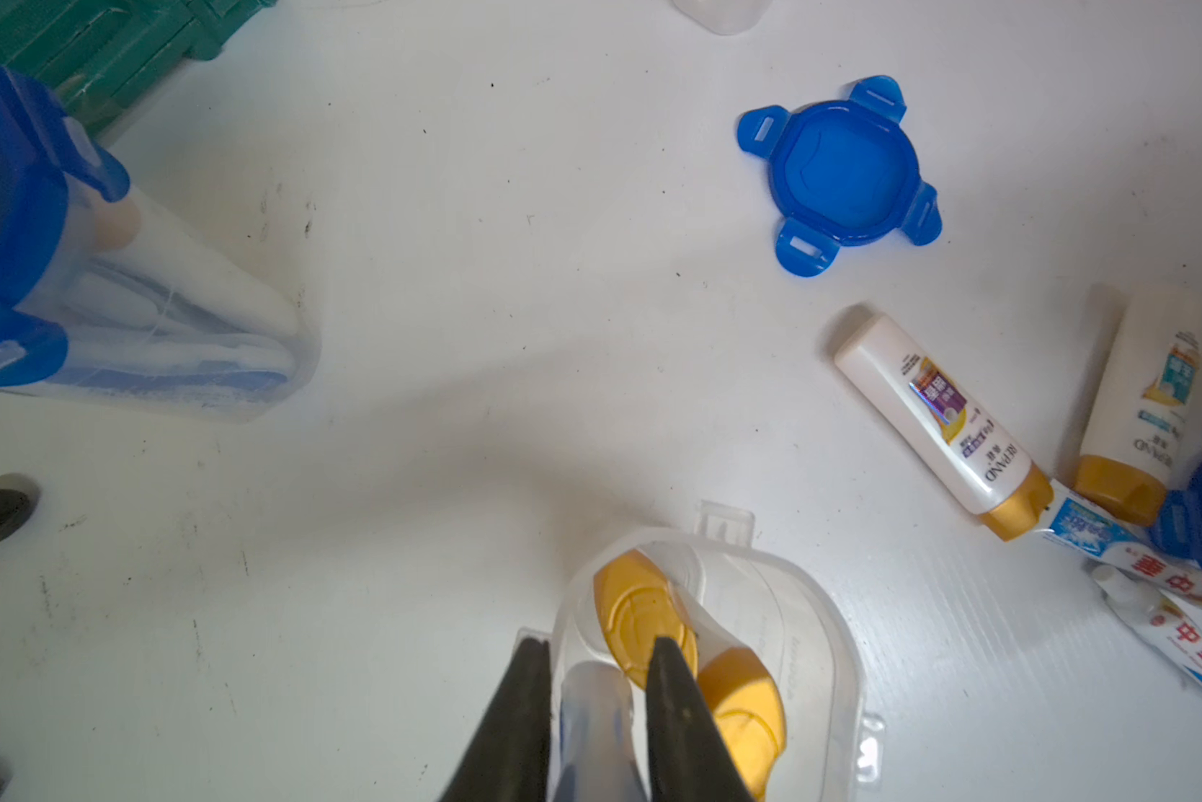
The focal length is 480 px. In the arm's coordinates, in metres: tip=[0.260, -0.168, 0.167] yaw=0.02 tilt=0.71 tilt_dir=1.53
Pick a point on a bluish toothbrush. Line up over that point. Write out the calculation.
Bluish toothbrush: pixel (594, 730)
Going straight down, the gripper lands at: (599, 662)
Offset right in the picture ≈ -0.002 m
Offset up in the picture ≈ -0.005 m
Picture right, in the arm's axes = (cos(yaw), sin(yaw)) = (cos(0.02), sin(0.02)) = (1.000, 0.020)
Picture up, in the arm's axes = (-sin(yaw), cos(yaw)) = (-0.020, 1.000)
Move = offset right * picture right + offset up * picture up = -0.002 * (1.000, 0.020) + (-0.005) * (-0.020, 1.000) = (-0.002, -0.005) m
Goal = tip + move = (0.260, -0.168) + (-0.002, -0.005) = (0.258, -0.173) m
Length of the move = sqrt((-0.002)^2 + (-0.005)^2) = 0.005 m
Already lined up (within 0.02 m)? 0.005 < 0.02, so yes
